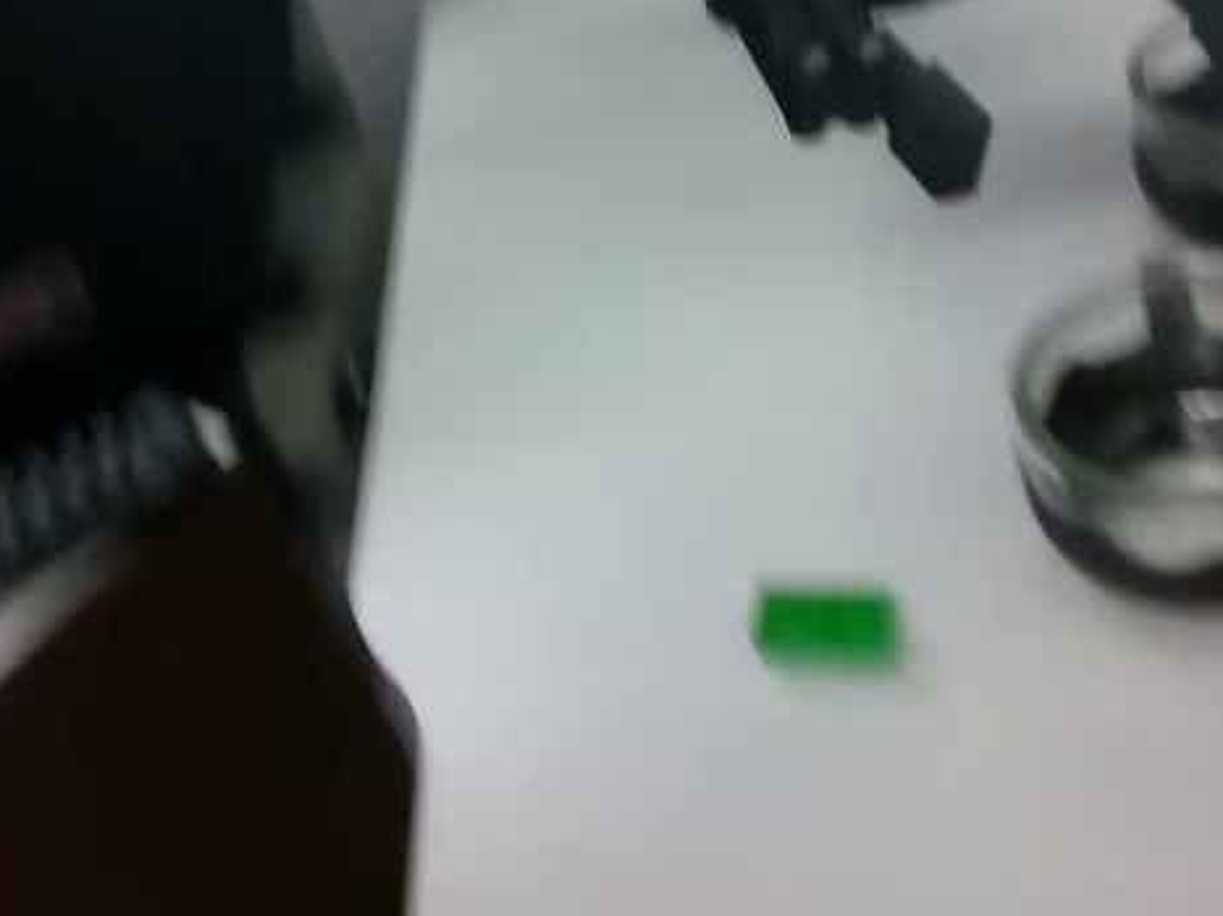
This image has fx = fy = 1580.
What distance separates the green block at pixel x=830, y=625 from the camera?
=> 14.8 inches.
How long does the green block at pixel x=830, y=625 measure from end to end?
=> 1.4 inches.
